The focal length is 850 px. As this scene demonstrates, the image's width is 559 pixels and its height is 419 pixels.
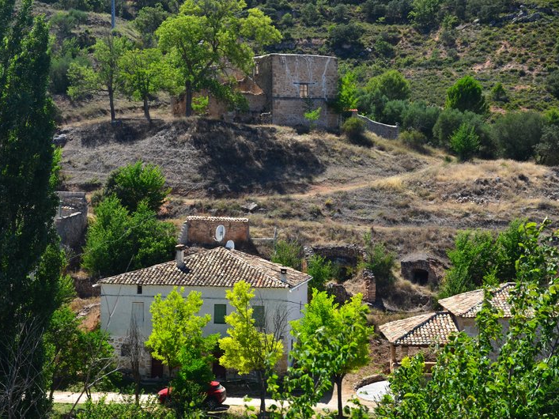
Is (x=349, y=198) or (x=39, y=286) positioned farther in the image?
(x=349, y=198)

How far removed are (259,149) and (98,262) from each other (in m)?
19.4

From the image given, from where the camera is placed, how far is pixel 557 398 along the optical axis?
458 inches

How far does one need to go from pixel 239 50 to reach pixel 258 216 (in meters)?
15.7

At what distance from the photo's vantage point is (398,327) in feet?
99.4

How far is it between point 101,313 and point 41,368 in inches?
381

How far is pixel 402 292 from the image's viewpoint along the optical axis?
37.4 metres

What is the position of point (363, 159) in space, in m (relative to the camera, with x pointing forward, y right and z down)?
(54.58, 5.37, -3.22)

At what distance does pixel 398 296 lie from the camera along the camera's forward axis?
122 feet

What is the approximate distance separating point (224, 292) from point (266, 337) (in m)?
4.73

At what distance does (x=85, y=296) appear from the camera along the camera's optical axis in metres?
36.0

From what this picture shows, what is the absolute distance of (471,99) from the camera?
234 ft

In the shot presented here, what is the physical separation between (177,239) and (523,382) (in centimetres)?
2867

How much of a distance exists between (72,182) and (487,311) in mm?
39327

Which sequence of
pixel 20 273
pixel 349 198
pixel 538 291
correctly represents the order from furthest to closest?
pixel 349 198, pixel 20 273, pixel 538 291

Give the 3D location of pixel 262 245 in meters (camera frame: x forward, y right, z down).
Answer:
(40.26, -0.82, 1.70)

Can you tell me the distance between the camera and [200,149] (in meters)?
52.5

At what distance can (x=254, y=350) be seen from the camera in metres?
26.6

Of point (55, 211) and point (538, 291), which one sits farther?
point (55, 211)

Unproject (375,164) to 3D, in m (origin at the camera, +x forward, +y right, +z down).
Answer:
(54.35, 6.11, -2.90)

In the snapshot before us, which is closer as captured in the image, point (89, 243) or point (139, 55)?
point (89, 243)

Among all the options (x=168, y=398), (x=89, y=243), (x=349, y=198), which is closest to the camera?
(x=168, y=398)

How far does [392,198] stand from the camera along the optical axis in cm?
4835
